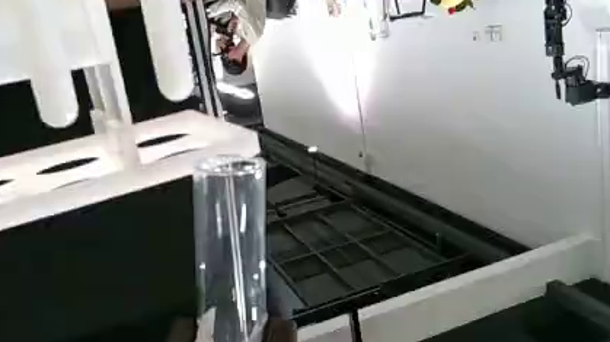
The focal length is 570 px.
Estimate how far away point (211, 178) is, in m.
0.136
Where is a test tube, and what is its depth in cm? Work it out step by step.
Position in the image: (229, 194)
Edge pixels: (198, 331), (262, 331)
Span in the image = 262 - 198 = 64 px
Physical span ≈ 1.6 cm
Depth = focal length · physical span / span in the image = 570 · 1.6 / 64 = 14.2 cm
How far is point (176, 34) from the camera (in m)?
0.134
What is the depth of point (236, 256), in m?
0.138
